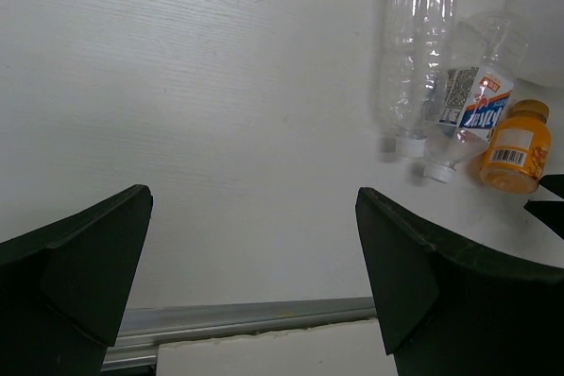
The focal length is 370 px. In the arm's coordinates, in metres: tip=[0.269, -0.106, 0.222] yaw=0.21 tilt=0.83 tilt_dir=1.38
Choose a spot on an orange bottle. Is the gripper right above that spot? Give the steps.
Orange bottle: pixel (514, 159)
Going straight down, the gripper lands at: (170, 142)
Error right in the image: about 0.393 m
Error up in the image: about -0.028 m
Image right, in the arm's axes = (cos(yaw), sin(yaw)) = (cos(0.21), sin(0.21)) = (0.978, 0.208)
Image up, in the arm's axes = (-sin(yaw), cos(yaw)) = (-0.208, 0.978)
Move = error right * image right + error up * image up = 0.393 * (0.978, 0.208) + (-0.028) * (-0.208, 0.978) = (0.390, 0.054) m
Target = tip + move = (0.269, -0.106) + (0.390, 0.054) = (0.659, -0.052) m
Length of the move = sqrt(0.390^2 + 0.054^2) = 0.394 m
Lined up (within 0.02 m)? 0.394 >= 0.02, so no
